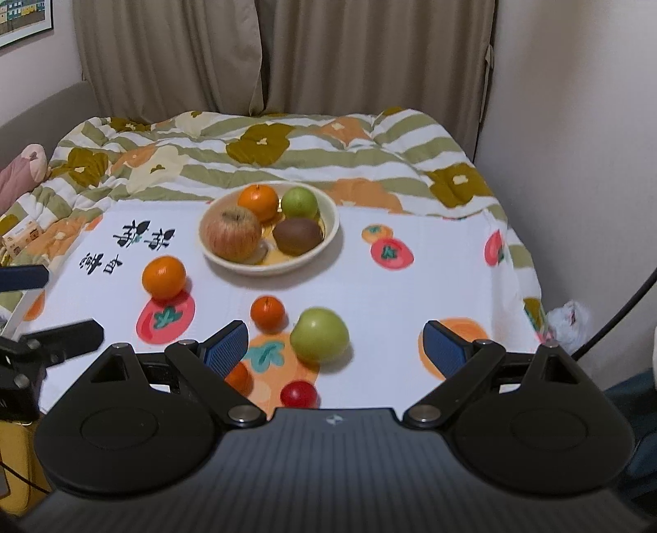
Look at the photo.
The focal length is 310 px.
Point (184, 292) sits 35.4 centimetres from the camera.
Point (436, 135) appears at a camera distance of 102.8 centimetres.
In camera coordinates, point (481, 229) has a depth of 43.6 centimetres.
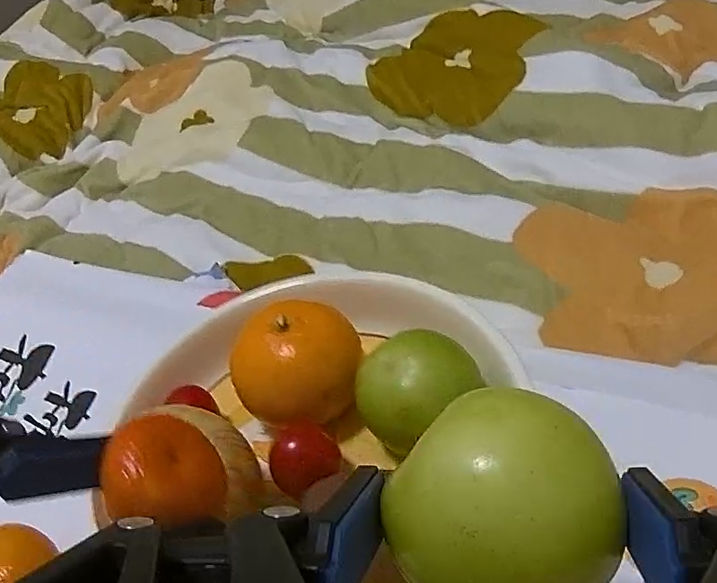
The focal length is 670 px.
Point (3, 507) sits 33.1 centimetres from the camera.
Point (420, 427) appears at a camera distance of 26.1 centimetres.
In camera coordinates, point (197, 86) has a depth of 104.4 centimetres.
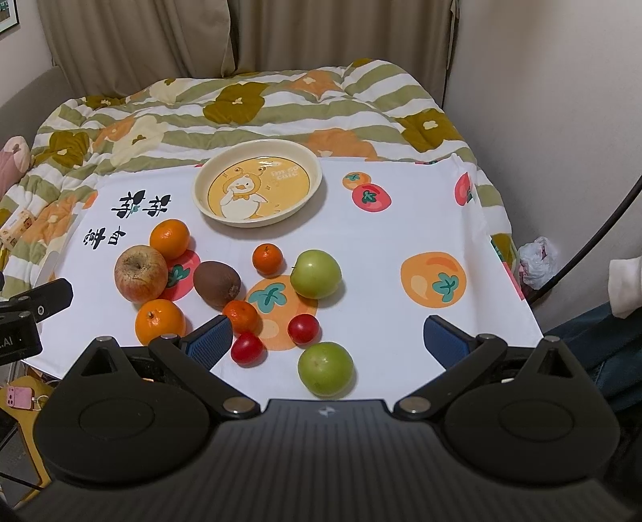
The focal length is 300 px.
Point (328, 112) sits 90.1 centimetres from the camera.
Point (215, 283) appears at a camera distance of 31.9 centimetres.
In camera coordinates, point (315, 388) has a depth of 25.2 centimetres.
